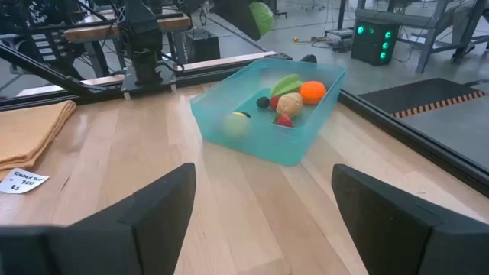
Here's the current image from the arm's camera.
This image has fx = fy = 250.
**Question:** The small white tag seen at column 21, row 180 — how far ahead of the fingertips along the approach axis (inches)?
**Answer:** 8.0 in.

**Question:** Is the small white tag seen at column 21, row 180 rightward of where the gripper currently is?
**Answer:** Nope.

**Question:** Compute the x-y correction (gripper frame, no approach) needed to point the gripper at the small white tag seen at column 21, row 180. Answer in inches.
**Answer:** Left: 12.8 in, down: 4.9 in.

